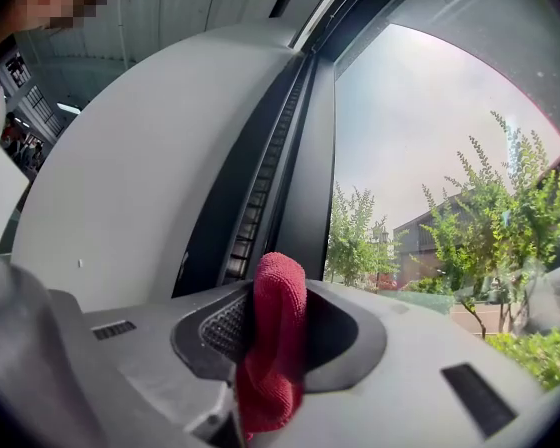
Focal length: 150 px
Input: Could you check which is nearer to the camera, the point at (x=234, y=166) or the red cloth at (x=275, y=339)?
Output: red cloth at (x=275, y=339)
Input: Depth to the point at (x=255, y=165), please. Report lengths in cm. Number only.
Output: 13.2
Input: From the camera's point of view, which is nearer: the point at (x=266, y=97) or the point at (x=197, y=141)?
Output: point at (x=197, y=141)
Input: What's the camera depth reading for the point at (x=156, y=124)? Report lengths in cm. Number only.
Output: 12.9
